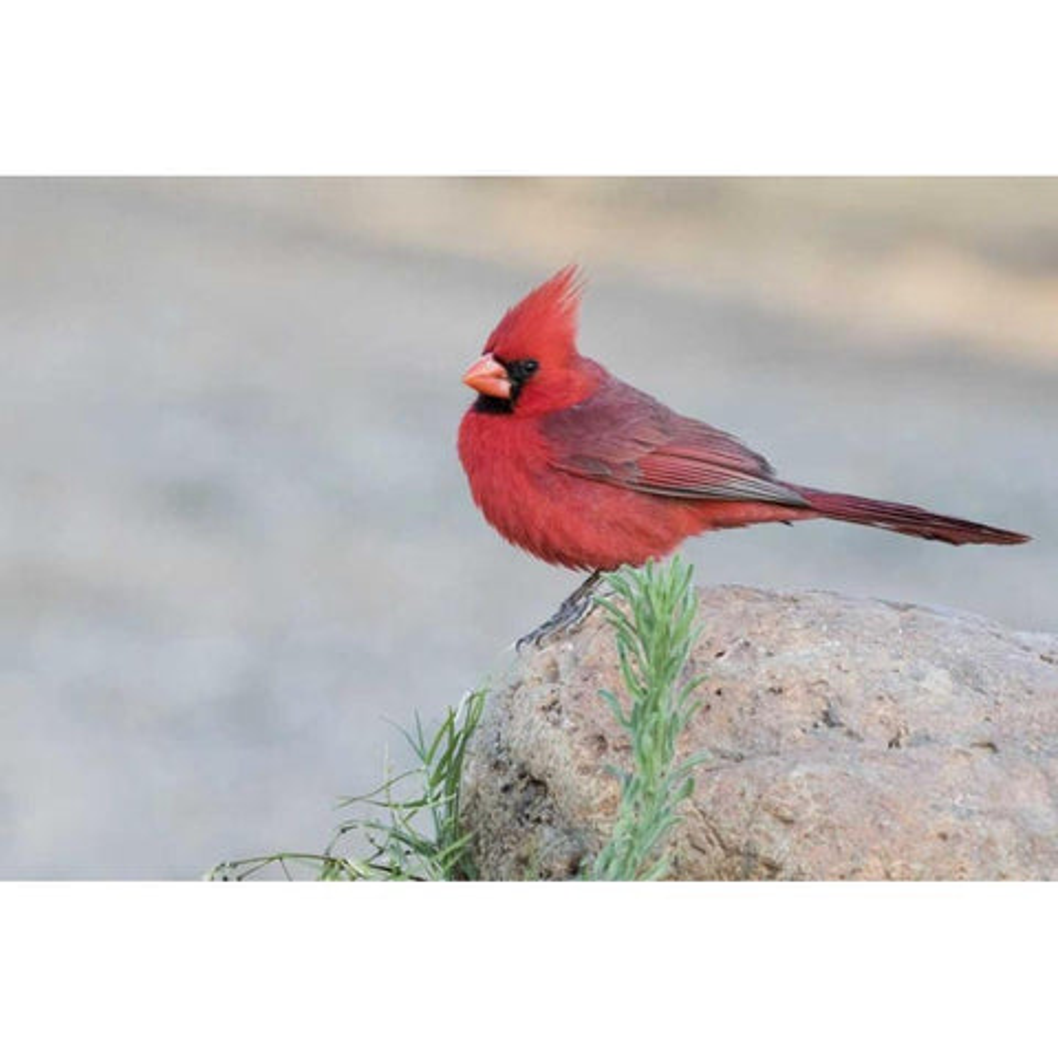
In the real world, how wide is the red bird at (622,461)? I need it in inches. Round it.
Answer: I'd estimate 4 in.
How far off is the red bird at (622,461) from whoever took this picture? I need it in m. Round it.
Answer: I'd estimate 1.07 m.
